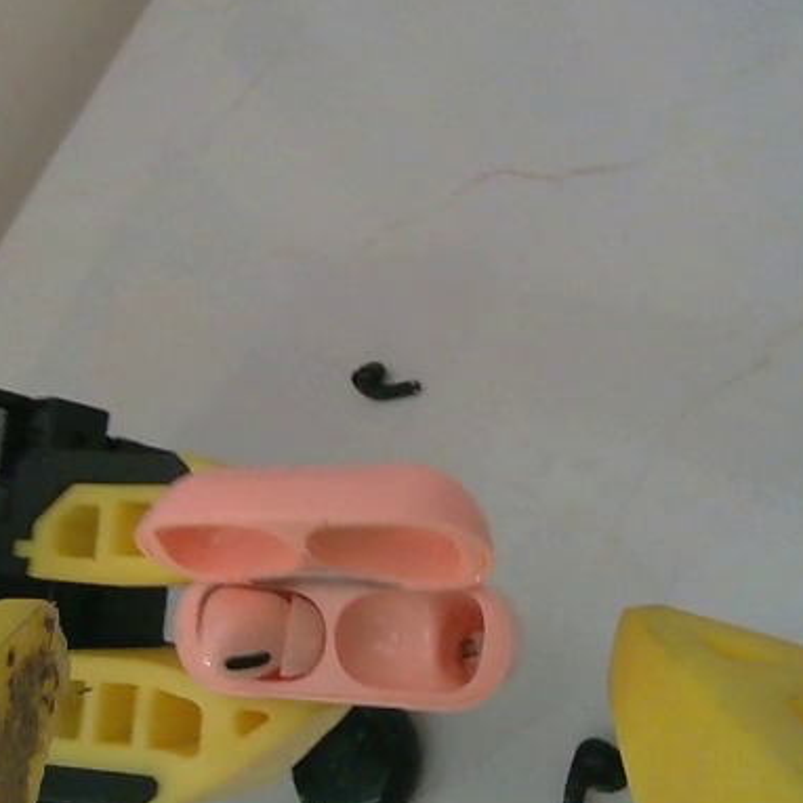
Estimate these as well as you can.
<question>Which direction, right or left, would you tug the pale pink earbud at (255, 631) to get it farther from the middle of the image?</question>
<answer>Left</answer>
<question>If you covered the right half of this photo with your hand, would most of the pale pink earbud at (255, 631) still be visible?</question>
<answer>Yes</answer>
